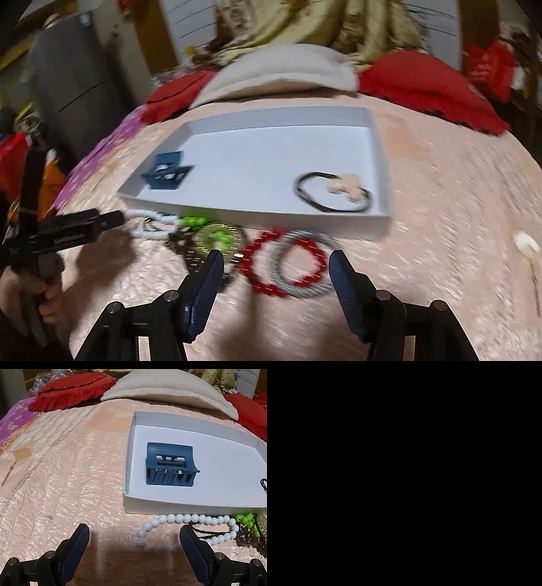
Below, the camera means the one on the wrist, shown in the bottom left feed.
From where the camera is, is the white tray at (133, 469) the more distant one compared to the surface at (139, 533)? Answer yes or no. Yes.
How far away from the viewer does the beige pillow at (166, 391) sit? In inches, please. 14.0 inches.
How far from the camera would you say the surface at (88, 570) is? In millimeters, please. 108 millimeters.
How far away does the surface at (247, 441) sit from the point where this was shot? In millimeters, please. 276 millimeters.
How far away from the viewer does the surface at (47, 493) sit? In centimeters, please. 16.5 centimeters.
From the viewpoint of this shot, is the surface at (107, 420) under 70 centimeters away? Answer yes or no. Yes.
